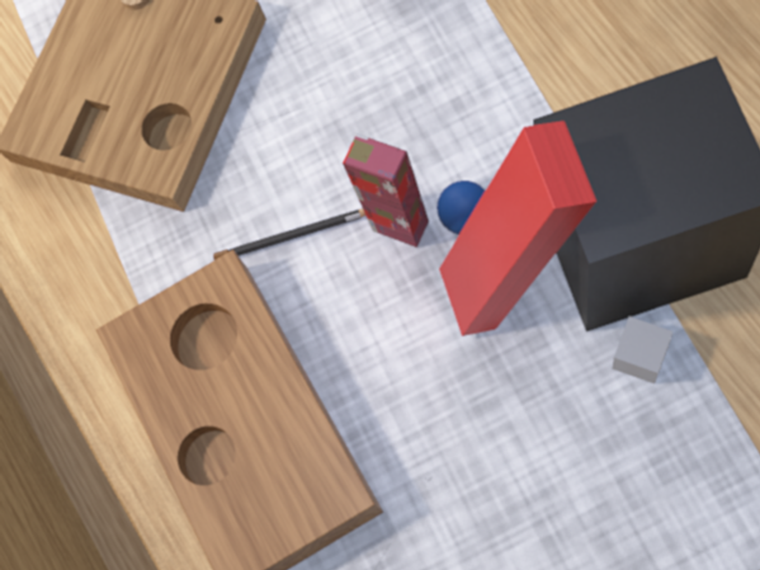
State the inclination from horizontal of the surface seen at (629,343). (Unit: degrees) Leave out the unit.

0

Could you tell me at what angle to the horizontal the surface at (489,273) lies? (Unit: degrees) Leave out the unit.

67

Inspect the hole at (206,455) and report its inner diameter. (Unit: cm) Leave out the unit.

3.5

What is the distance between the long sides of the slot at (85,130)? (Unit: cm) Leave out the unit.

1.9

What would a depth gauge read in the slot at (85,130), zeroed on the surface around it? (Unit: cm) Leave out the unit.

1.2

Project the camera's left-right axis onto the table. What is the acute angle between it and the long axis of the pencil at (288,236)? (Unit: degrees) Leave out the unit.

15

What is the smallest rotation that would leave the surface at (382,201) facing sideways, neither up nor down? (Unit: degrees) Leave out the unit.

0

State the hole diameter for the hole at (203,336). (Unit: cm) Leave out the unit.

4.2

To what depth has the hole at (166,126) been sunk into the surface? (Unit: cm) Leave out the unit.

1.6

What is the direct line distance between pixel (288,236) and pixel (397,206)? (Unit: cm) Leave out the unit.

10.0

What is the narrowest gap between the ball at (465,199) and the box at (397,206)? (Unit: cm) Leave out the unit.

0.7

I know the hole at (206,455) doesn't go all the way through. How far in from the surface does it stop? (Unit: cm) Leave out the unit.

1.5

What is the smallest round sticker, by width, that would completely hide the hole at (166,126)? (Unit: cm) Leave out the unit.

3.5

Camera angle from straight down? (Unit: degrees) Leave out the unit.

21

